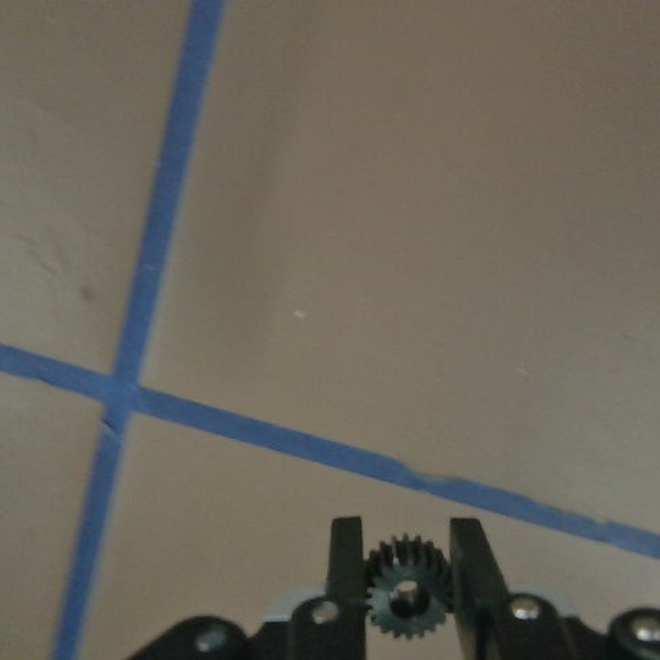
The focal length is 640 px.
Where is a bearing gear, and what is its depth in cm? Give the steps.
Location: (409, 571)
Edges: (369, 586), (450, 586)
Size in the image = 450 - 369 = 81 px
True size ≈ 1.6 cm
Distance from the camera = focal length · true size / size in the image = 640 · 1.6 / 81 = 12.6 cm
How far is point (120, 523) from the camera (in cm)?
24.4
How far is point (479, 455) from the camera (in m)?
0.241
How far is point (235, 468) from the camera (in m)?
0.240
